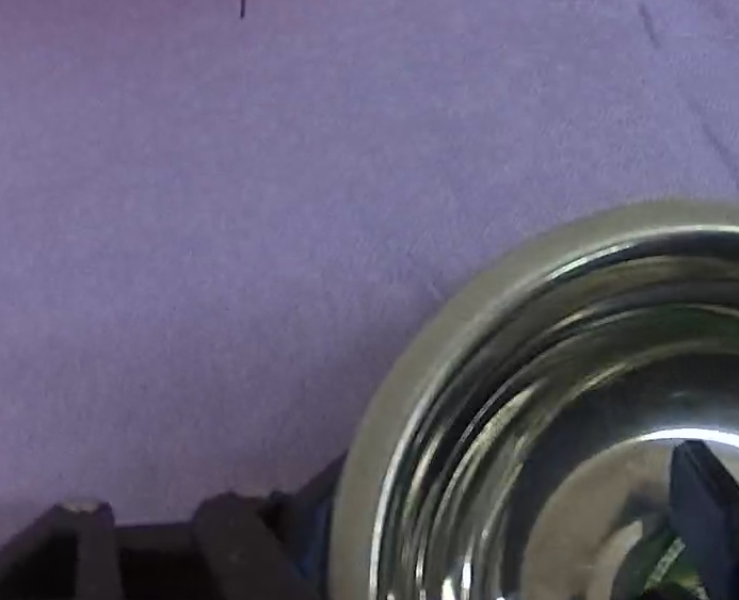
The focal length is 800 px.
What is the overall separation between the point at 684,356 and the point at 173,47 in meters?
0.188

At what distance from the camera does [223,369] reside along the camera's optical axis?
18.7cm

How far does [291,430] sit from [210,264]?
0.166ft

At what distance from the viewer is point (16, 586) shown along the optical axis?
8.8 cm

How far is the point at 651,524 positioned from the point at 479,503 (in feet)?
0.127

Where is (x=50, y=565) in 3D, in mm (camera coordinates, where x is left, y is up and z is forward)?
(43, -33, 93)

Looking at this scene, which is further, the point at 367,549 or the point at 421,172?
the point at 421,172

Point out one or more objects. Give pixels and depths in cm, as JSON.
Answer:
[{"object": "tabletop", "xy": [336, 90], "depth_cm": 23.6}, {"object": "steel bowl", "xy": [709, 409], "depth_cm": 15.6}]

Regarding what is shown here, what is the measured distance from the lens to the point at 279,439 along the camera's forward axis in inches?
7.00

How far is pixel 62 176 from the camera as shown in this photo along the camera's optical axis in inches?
8.66

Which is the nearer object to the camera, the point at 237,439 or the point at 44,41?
the point at 237,439

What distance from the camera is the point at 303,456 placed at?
175mm

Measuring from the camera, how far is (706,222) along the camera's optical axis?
0.137 m

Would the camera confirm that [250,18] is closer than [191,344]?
No

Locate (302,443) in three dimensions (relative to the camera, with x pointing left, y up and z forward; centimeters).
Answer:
(1.6, -3.2, 17.7)

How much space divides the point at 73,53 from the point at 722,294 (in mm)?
218

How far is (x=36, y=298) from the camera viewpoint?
0.651 ft

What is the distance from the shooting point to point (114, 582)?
0.279ft
